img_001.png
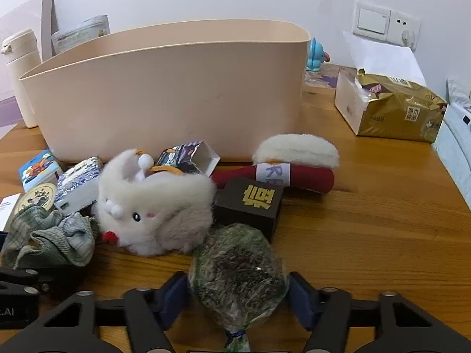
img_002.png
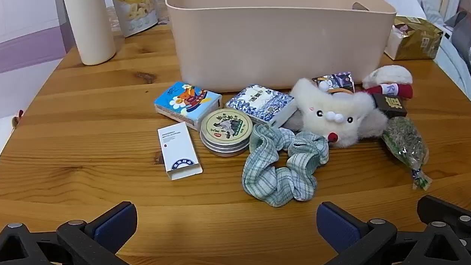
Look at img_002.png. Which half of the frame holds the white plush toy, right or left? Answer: Right.
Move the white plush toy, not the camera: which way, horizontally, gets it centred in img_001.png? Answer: Right.
